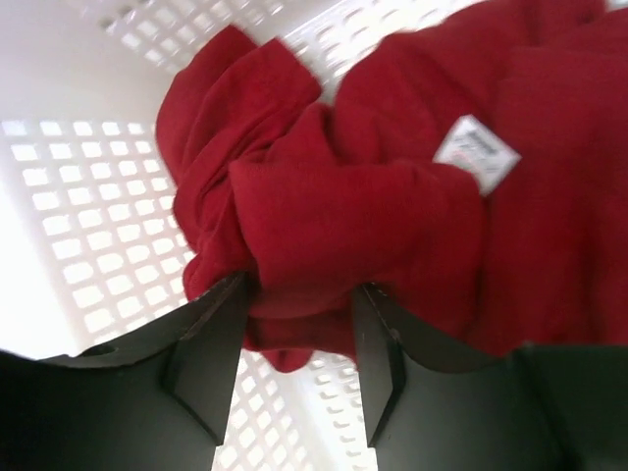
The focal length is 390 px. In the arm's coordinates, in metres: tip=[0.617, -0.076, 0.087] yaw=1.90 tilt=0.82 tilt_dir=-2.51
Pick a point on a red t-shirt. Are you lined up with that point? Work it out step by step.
Red t-shirt: pixel (392, 196)
Going straight down, the gripper lands at: (298, 284)
Gap right in the picture ~ 0.036 m
Gap up in the picture ~ 0.034 m
Picture right, in the arm's axes = (cos(yaw), sin(yaw)) = (cos(1.90), sin(1.90)) = (-0.323, 0.946)
Picture up, in the arm's axes = (-sin(yaw), cos(yaw)) = (-0.946, -0.323)
Move = gap right * picture right + gap up * picture up = 0.036 * (-0.323, 0.946) + 0.034 * (-0.946, -0.323) = (-0.044, 0.023) m
New position = tip + move = (0.617, -0.076) + (-0.044, 0.023) = (0.573, -0.053) m
Distance to move = sqrt((-0.044)**2 + 0.023**2) = 0.050 m
Lined up (within 0.02 m)? 0.050 >= 0.02, so no
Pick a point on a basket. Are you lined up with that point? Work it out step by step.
Basket: pixel (78, 196)
Going straight down, the gripper lands at: (298, 284)
Gap right in the picture ~ -0.111 m
Gap up in the picture ~ 0.033 m
Picture right, in the arm's axes = (cos(yaw), sin(yaw)) = (cos(1.90), sin(1.90)) = (-0.323, 0.946)
Picture up, in the arm's axes = (-sin(yaw), cos(yaw)) = (-0.946, -0.323)
Move = gap right * picture right + gap up * picture up = -0.111 * (-0.323, 0.946) + 0.033 * (-0.946, -0.323) = (0.005, -0.116) m
New position = tip + move = (0.617, -0.076) + (0.005, -0.116) = (0.622, -0.192) m
Distance to move = sqrt(0.005**2 + (-0.116)**2) = 0.116 m
Lined up (within 0.02 m)? 0.116 >= 0.02, so no
